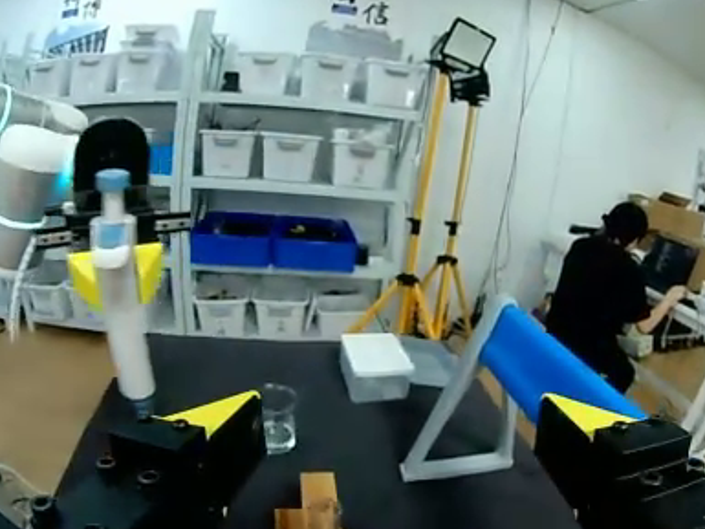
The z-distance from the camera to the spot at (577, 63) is 229.7 cm.
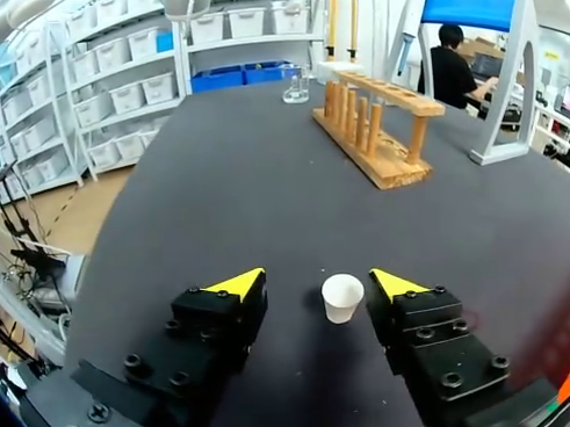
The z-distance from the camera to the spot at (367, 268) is 16.0 cm.
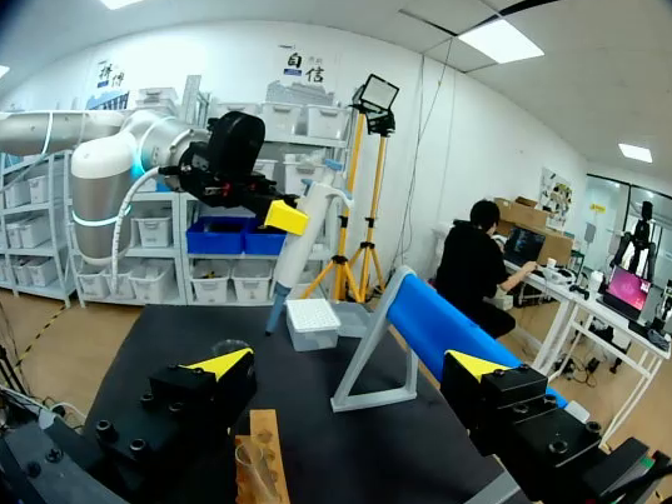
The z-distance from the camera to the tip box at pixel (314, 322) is 57.3 cm.
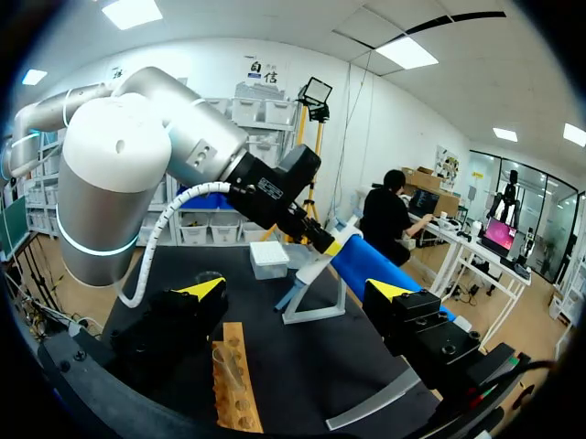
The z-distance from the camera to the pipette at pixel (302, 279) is 30.4 cm.
